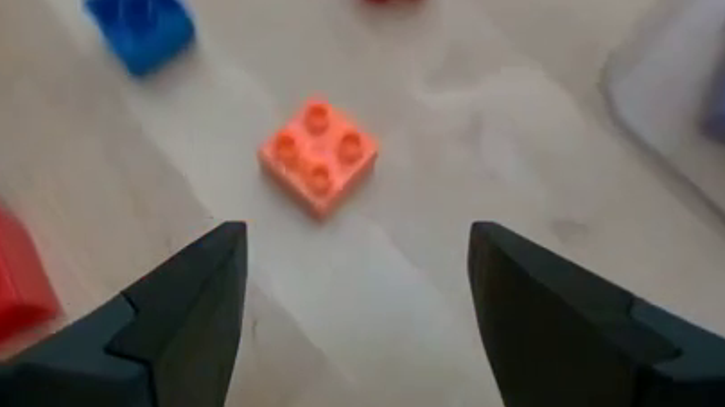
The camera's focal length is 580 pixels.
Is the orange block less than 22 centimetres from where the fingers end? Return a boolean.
true
